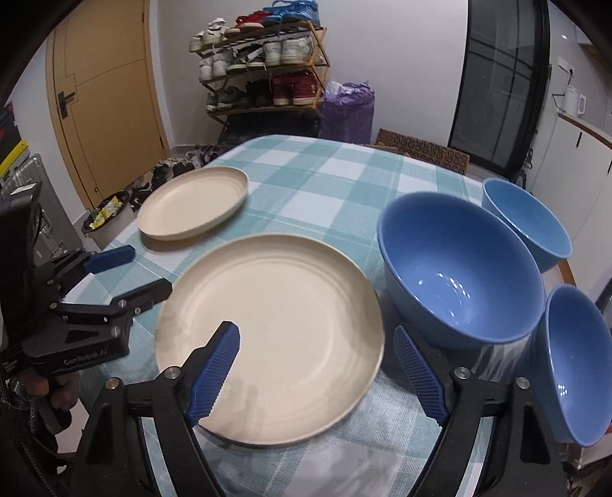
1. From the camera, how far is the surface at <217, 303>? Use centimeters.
~23.3 cm
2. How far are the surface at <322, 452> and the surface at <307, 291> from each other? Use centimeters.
~16.5 cm
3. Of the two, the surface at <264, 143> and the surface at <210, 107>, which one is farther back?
The surface at <210, 107>
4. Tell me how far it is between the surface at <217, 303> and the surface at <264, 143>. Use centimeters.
~51.4 cm
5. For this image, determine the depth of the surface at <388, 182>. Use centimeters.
~43.0 cm
